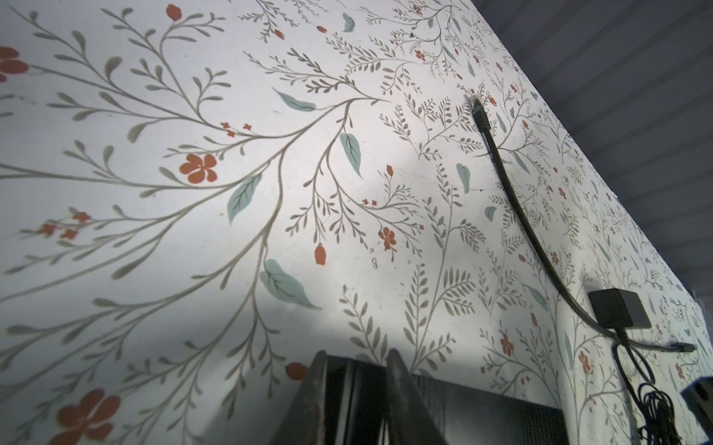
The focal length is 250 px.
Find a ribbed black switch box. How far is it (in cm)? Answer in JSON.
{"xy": [617, 306], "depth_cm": 24.7}
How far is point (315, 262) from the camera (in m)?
0.129
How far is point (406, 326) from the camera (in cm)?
14.2
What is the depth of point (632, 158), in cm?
46.5
